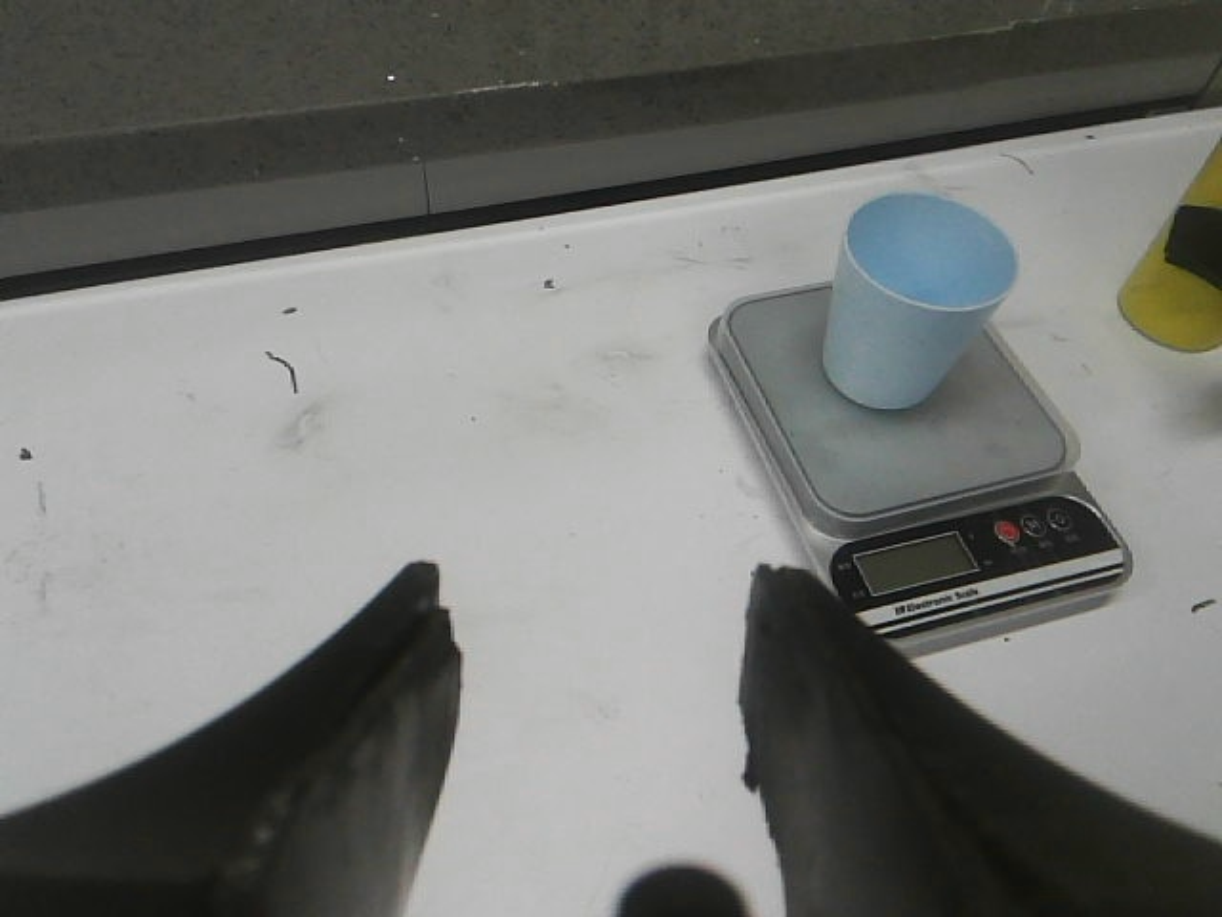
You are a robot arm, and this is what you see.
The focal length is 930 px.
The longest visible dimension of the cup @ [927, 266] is 10 cm.
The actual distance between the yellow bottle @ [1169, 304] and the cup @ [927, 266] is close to 19 cm.
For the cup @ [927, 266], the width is 7 cm.
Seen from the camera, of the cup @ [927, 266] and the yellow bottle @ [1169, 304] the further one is the yellow bottle.
